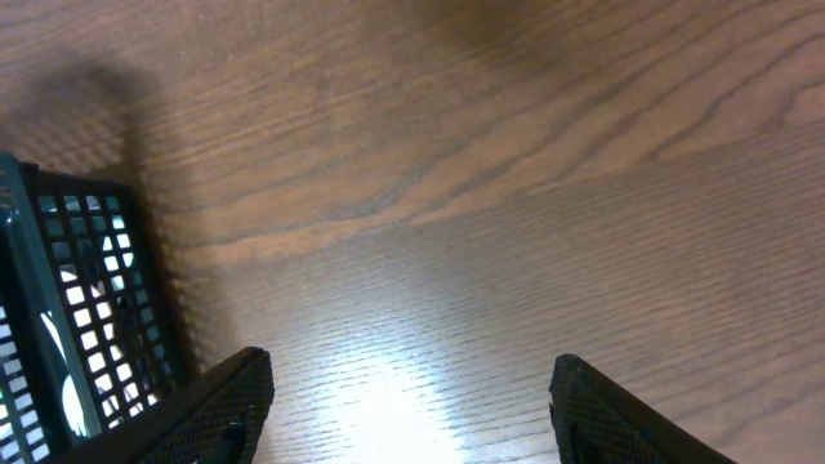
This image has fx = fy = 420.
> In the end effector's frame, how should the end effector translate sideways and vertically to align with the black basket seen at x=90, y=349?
left: 0.164 m; down: 0.073 m
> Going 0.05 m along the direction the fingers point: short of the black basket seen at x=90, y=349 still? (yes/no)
yes
